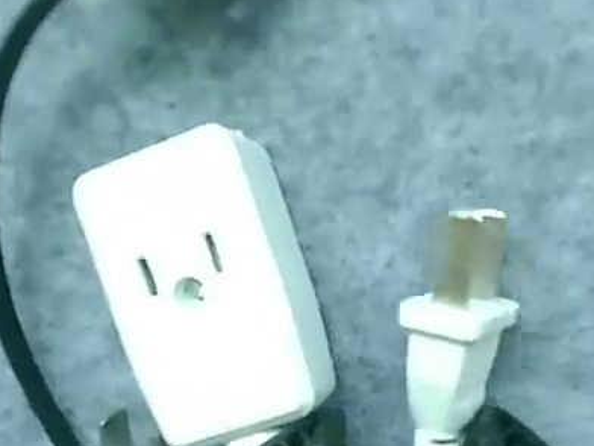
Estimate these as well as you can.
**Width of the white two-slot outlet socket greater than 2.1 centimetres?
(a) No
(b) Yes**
(b) Yes

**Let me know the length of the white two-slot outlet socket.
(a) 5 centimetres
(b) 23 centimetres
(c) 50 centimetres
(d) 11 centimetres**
(a) 5 centimetres

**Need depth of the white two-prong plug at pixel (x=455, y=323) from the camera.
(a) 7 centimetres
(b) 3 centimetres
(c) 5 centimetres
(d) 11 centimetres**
(d) 11 centimetres

